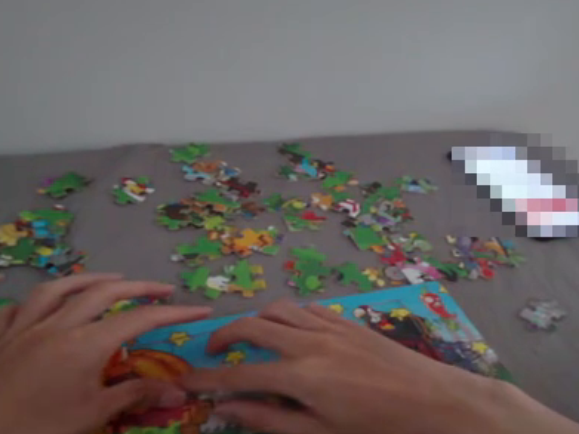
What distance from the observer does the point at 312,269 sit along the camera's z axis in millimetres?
357

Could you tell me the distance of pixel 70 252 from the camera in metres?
0.339

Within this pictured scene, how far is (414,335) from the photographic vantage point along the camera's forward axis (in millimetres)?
315

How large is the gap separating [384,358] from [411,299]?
0.115m

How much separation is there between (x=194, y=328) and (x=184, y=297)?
0.032 m

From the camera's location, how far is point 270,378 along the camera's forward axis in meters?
0.232

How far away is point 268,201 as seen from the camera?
0.413 meters

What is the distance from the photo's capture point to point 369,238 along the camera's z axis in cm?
38.6

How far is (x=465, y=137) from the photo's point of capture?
0.561 m

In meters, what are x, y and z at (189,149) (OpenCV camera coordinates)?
(-0.093, -0.083, 0.449)

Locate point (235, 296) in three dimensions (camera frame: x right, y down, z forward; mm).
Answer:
(-38, 74, 329)

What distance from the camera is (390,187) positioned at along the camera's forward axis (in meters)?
0.443

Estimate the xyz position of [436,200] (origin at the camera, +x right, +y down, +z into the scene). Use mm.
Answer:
(136, -20, 438)

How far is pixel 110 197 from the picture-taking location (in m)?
0.390

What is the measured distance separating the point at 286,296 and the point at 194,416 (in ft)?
0.389

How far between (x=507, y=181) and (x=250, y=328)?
0.355 meters
